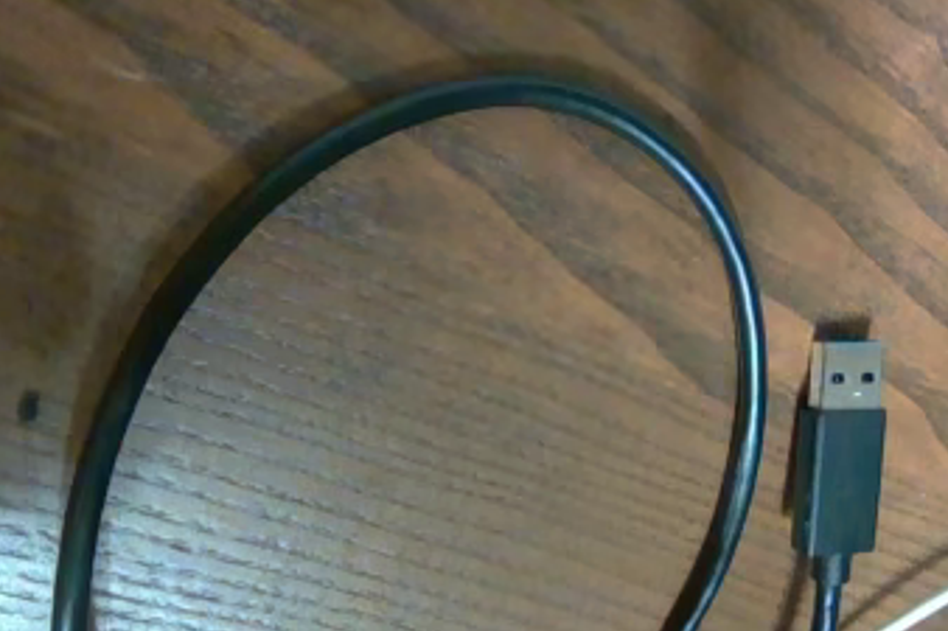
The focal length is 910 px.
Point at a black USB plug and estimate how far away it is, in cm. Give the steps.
Location: (842, 430)
Endpoints: (835, 557), (843, 344)
Apparent span = sqrt((843 - 835)^2 + (557 - 344)^2) = 213 px
Real span: about 4.0 cm
Depth = focal length * real span / apparent span = 910 * 4.0 / 213 = 17.1 cm
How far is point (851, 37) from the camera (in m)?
0.147
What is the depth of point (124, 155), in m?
0.117
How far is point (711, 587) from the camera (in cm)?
17.3
